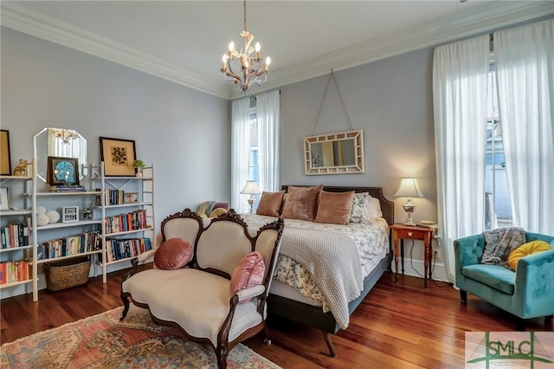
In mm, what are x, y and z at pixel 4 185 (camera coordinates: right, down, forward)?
(-3135, 15, 2994)

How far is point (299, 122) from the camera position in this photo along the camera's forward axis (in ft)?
15.5

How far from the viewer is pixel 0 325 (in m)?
2.39

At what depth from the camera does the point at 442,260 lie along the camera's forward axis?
11.1 feet

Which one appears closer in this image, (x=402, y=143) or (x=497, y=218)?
(x=497, y=218)

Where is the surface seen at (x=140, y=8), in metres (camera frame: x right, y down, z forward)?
(-1.59, -2.05, 3.03)

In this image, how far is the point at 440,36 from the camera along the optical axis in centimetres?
340

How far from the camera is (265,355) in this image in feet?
6.41

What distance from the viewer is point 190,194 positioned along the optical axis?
4992mm

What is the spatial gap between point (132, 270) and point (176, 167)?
2.62 m

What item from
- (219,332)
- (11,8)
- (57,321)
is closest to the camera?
(219,332)

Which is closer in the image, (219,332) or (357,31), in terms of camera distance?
(219,332)

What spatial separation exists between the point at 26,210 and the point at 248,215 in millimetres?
2687

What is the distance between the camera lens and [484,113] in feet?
10.2

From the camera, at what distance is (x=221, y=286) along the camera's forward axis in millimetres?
2072

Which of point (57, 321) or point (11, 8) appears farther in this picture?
point (11, 8)

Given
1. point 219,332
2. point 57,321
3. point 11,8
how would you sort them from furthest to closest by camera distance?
point 11,8
point 57,321
point 219,332

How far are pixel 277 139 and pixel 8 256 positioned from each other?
4038 mm

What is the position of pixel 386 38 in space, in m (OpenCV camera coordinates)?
(1.55, -2.07, 3.69)

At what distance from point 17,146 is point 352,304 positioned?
4.09 meters

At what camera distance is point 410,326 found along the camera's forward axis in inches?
92.3

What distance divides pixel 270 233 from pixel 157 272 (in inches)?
46.1

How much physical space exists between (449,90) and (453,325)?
2724 mm
